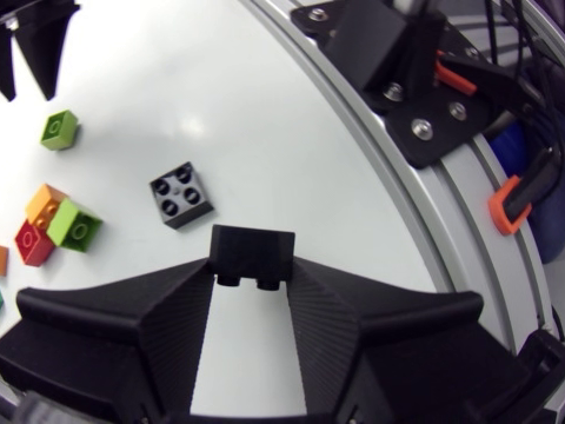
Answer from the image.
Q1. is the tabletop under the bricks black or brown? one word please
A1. white

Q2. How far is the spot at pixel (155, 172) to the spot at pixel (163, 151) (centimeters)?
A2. 1.8

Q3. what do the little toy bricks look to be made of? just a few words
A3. hard, shiny plastic

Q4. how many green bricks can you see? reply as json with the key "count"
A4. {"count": 2}

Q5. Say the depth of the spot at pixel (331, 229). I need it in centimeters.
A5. 17.1

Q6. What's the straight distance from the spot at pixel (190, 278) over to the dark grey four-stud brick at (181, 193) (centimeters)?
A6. 9.6

